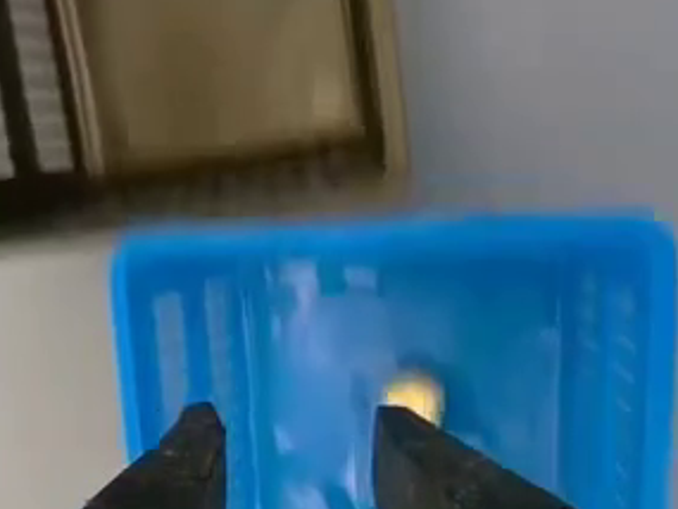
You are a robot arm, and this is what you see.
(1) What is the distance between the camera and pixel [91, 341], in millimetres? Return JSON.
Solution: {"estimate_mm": 237}
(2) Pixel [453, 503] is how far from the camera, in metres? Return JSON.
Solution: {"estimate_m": 0.08}
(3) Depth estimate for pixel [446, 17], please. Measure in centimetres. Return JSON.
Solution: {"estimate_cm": 21}
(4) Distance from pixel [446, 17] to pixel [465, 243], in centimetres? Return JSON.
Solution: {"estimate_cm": 8}
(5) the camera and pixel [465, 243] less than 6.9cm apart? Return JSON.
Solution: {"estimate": false}
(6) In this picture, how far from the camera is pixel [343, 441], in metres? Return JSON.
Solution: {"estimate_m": 0.23}
